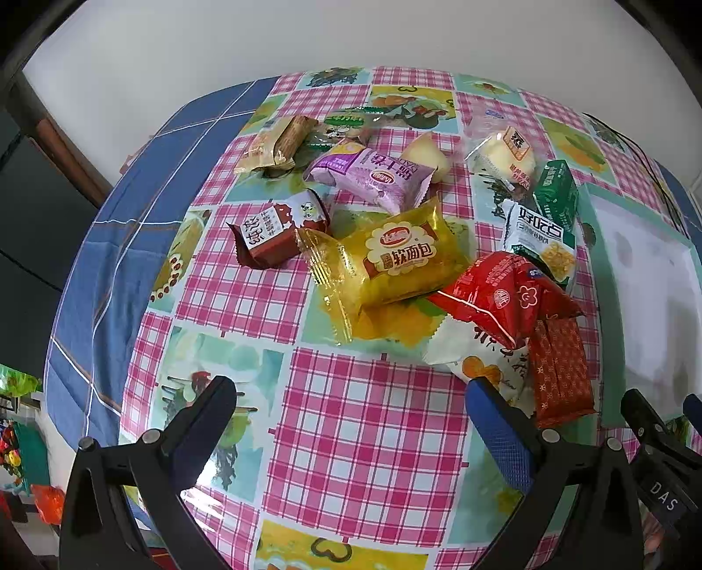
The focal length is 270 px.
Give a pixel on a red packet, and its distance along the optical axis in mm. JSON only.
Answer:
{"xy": [505, 293], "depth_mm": 114}

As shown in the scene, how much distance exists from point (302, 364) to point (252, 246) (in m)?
0.094

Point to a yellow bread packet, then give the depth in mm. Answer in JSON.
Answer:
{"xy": [395, 262], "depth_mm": 142}

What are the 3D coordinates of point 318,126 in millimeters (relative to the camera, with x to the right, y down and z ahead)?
(-35, -200, 260)

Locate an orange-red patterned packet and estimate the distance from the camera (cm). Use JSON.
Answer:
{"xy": [562, 368], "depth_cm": 12.8}

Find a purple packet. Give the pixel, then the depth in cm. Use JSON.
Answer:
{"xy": [377, 177], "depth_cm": 18.5}

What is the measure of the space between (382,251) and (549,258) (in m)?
0.125

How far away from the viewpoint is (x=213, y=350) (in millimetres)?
188

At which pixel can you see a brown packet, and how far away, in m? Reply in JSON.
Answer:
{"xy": [277, 232], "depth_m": 0.190}

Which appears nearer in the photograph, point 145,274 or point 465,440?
point 465,440

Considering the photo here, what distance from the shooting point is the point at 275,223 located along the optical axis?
193mm

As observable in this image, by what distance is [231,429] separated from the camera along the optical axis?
6.42 inches

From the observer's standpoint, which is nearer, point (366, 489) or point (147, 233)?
point (366, 489)

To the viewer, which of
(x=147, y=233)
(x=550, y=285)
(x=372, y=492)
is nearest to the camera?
(x=550, y=285)

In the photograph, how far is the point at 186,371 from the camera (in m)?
0.183

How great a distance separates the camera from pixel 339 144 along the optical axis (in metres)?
0.210

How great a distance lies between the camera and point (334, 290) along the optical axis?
0.508ft

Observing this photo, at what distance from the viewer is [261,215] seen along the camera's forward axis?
199 mm

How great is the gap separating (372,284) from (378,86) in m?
0.336

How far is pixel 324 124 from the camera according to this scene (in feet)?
0.798

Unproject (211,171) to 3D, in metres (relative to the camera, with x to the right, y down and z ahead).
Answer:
(-0.171, -0.160, 0.273)
